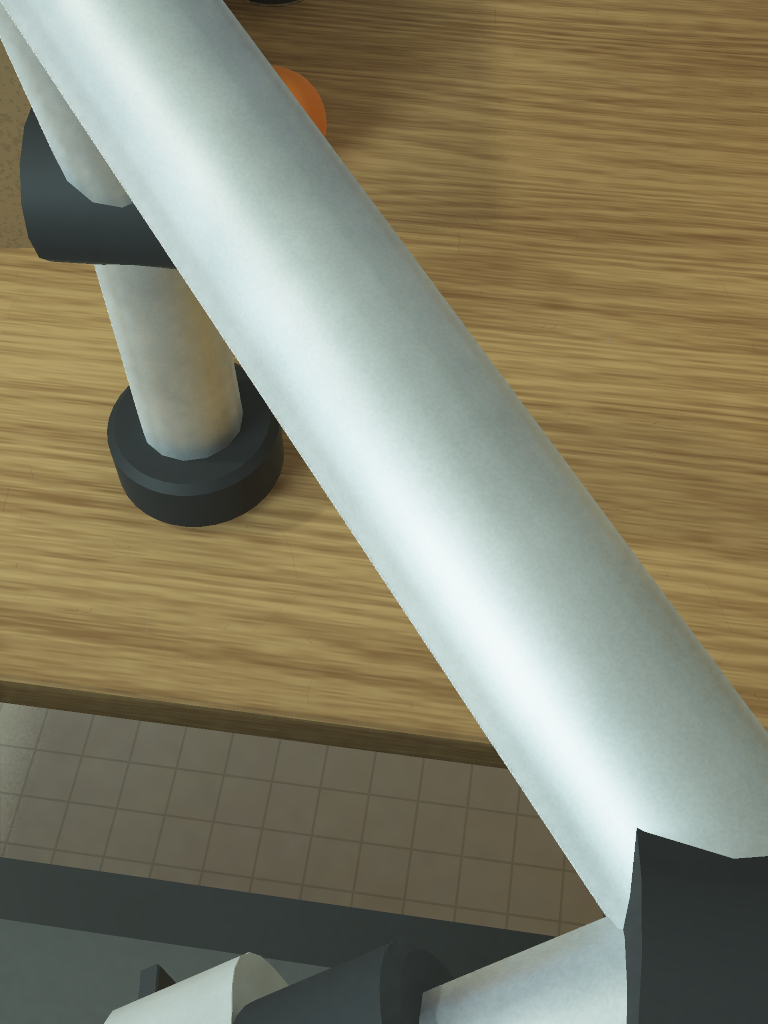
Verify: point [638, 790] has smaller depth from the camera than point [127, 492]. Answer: yes
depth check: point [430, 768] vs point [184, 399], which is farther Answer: point [430, 768]
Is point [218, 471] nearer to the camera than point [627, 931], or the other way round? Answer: point [627, 931]
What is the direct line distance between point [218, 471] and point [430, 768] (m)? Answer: 0.725 m
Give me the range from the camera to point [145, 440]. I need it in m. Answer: 0.615 m
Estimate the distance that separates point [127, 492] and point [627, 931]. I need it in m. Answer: 0.427 m
